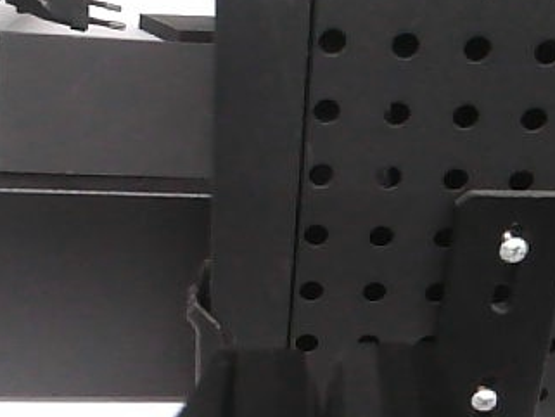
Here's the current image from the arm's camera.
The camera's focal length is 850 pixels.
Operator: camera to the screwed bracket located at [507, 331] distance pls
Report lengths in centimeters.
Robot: Roughly 21.8cm from the viewpoint.
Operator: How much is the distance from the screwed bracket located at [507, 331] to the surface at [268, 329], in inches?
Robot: That's roughly 2.4in.
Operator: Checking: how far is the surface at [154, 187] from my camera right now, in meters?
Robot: The surface at [154, 187] sits about 0.239m away.
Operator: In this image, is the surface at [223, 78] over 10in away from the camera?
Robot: no
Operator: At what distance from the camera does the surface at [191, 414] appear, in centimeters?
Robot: Roughly 9.3cm.
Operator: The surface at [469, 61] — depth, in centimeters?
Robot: Maybe 18.6cm.
